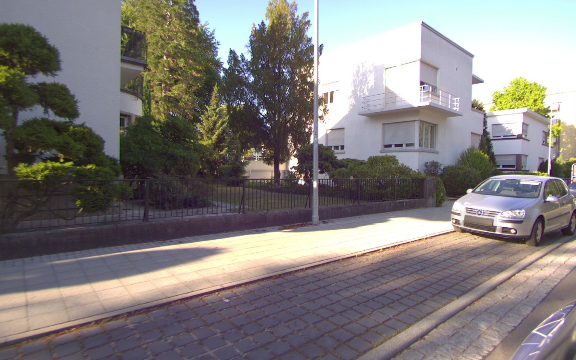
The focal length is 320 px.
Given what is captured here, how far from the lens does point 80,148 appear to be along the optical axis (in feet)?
18.0

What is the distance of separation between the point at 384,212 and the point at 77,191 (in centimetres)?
832

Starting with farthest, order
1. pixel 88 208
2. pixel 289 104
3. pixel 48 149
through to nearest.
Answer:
pixel 289 104, pixel 88 208, pixel 48 149

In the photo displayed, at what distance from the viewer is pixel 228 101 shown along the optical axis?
1539 centimetres

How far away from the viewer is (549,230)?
292 inches

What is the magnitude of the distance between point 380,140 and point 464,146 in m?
6.66

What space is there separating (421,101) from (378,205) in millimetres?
9210

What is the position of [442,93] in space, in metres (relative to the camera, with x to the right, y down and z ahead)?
(8.53, -4.61, 17.89)

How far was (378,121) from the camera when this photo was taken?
66.2 ft

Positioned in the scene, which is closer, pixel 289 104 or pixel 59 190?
pixel 59 190

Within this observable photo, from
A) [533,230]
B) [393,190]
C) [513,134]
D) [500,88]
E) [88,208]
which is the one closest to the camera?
[88,208]

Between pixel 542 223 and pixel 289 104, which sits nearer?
pixel 542 223

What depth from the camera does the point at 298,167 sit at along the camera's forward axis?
14.7m

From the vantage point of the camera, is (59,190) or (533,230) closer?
(59,190)

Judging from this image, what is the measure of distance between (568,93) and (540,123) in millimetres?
28142

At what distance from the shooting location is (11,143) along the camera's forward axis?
5375 mm

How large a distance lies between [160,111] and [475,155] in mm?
24946

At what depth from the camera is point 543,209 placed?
7.05 metres

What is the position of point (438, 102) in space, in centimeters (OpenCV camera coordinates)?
(808, -401, 1736)

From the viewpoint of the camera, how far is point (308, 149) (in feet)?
47.5

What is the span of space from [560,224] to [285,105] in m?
10.8

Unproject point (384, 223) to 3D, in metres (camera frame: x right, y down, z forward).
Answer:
(2.55, 1.09, 8.57)

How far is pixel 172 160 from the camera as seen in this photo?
10075mm
